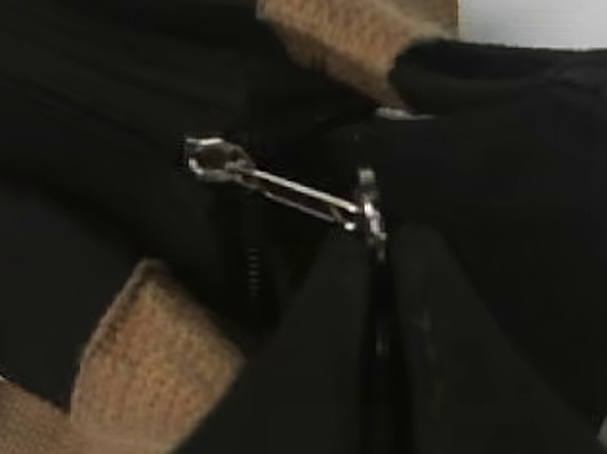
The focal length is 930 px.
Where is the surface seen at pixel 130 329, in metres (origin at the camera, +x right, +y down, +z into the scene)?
(-0.024, 0.014, 0.139)

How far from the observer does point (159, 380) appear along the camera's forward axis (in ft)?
0.453

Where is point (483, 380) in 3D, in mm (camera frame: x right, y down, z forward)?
(16, 14, 85)

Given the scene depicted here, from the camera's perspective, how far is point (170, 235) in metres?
0.142

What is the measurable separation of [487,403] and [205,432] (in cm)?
2.4

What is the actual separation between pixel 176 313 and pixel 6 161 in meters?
0.037

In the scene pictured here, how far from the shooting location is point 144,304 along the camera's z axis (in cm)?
13.8

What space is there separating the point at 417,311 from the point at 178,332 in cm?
4.9

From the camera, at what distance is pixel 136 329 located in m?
0.138

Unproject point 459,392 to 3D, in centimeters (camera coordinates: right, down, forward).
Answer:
(1.4, 1.4, 8.3)

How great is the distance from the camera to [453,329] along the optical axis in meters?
0.094

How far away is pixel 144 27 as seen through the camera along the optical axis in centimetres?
14.7

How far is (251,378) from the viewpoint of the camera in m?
0.087

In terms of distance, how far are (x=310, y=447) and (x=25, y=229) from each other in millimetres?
82

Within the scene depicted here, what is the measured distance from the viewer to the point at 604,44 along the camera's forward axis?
311mm

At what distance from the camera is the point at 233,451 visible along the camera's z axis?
0.076 meters
